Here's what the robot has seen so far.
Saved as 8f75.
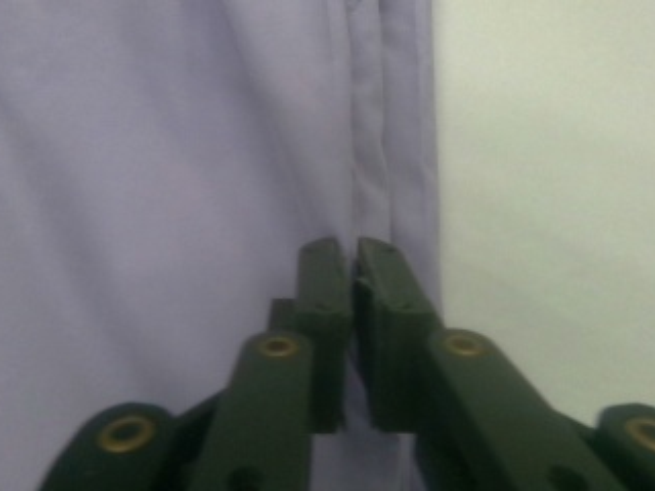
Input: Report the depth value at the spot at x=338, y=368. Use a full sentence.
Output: Along the camera's viewing axis, the spot at x=338, y=368 is 0.073 m out.
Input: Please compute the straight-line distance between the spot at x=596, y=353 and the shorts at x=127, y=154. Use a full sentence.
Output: The estimated distance from the shorts at x=127, y=154 to the spot at x=596, y=353 is 0.147 m.
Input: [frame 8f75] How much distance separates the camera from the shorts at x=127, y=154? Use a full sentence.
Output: Along the camera's viewing axis, the shorts at x=127, y=154 are 0.127 m out.
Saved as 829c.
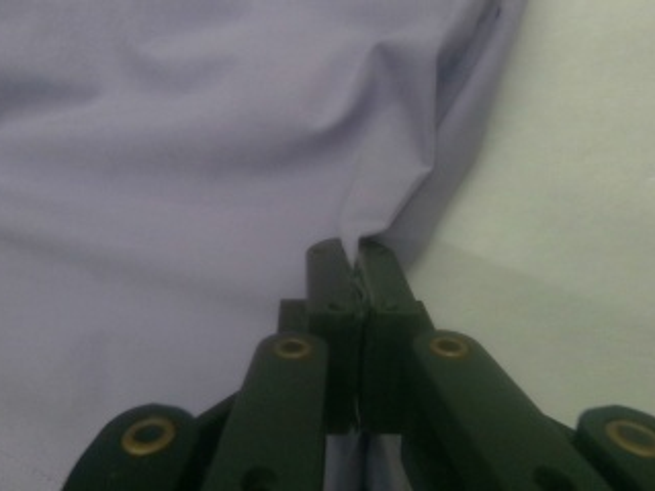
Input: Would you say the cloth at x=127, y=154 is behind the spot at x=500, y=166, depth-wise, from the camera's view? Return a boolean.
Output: true
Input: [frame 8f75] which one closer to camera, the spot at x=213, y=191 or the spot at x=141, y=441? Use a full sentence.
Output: Of the spot at x=213, y=191 and the spot at x=141, y=441, nearest the camera position is the spot at x=141, y=441.
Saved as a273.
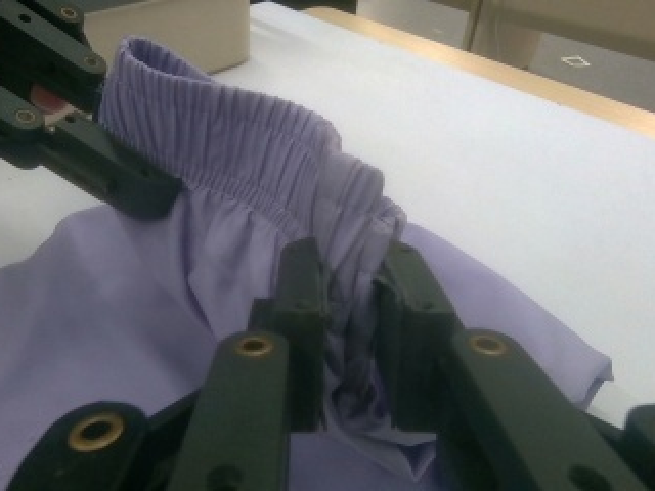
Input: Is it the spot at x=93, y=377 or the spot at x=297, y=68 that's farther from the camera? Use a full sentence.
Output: When the spot at x=93, y=377 and the spot at x=297, y=68 are compared by camera distance, the farther is the spot at x=297, y=68.
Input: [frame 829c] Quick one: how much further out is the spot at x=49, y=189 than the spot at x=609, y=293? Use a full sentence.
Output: Relative to the camera, the spot at x=49, y=189 is deeper than the spot at x=609, y=293 by 0.021 m.
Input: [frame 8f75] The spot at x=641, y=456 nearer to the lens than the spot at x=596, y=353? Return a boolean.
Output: true
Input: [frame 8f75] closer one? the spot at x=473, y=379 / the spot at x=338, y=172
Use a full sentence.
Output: Between the spot at x=473, y=379 and the spot at x=338, y=172, the lens is nearest to the spot at x=473, y=379.
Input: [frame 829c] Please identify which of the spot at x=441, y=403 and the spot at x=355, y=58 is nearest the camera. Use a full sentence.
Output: Between the spot at x=355, y=58 and the spot at x=441, y=403, the nearer to the camera turns out to be the spot at x=441, y=403.
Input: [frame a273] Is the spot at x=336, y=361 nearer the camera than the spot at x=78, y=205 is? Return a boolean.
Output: true
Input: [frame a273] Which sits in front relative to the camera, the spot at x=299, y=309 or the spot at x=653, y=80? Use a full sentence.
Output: For the spot at x=299, y=309 versus the spot at x=653, y=80, closer to the camera is the spot at x=299, y=309.
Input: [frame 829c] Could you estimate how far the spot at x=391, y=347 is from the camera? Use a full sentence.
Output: The estimated depth of the spot at x=391, y=347 from the camera is 0.074 m.
